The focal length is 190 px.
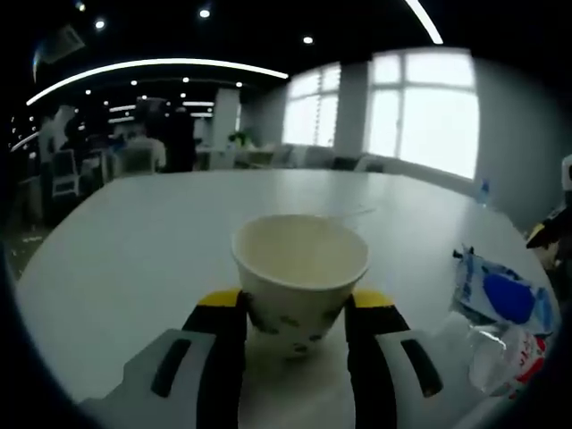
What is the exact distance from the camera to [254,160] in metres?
3.06

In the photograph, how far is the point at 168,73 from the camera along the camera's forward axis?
9.971 feet

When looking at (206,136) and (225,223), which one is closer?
(225,223)

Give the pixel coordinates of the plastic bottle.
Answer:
[505, 357]

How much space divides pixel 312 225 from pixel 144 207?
1.195ft

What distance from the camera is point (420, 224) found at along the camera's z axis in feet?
1.20

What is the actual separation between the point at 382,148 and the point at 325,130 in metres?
1.28

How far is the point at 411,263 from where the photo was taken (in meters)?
0.21

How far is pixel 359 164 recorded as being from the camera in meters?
1.35

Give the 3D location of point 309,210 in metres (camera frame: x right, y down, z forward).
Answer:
(0.032, 0.002, 0.382)

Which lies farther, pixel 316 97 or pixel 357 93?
pixel 316 97

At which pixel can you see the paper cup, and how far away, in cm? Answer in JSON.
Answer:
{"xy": [299, 268], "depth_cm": 12.3}

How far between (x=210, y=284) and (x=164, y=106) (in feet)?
10.59

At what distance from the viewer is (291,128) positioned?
163.19 inches

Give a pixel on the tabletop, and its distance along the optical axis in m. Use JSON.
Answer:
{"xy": [143, 232], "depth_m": 0.214}

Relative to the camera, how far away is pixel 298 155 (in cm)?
250.9

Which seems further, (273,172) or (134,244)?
(273,172)

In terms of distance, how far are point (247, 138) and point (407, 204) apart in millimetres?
3133

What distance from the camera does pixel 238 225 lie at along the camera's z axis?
283mm

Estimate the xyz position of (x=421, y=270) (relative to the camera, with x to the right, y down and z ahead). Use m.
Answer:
(0.166, 0.079, 0.197)
